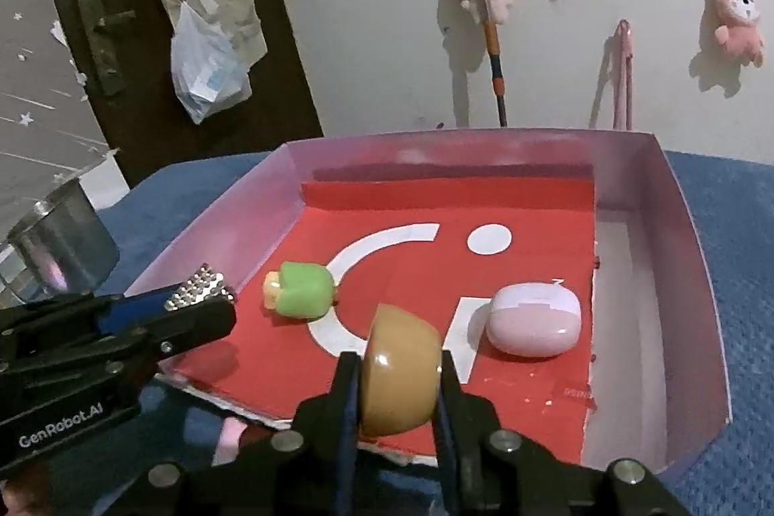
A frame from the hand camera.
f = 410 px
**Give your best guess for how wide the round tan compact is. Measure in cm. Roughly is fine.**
2

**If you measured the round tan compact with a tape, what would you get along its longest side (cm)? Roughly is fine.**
3

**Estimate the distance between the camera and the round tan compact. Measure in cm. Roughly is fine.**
10

